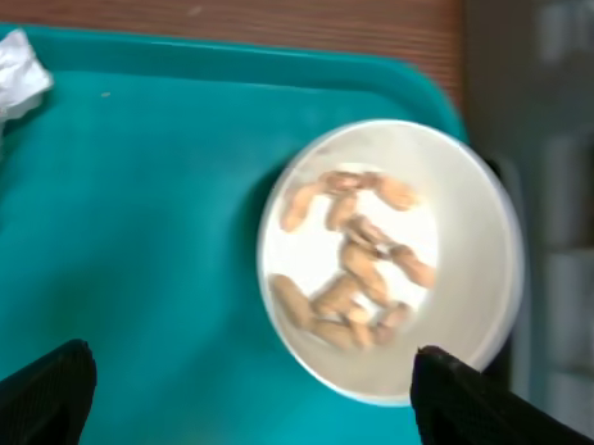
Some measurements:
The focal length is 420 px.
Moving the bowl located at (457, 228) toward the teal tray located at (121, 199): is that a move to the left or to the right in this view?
Left.
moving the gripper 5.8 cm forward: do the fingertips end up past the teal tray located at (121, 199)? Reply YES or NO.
NO.
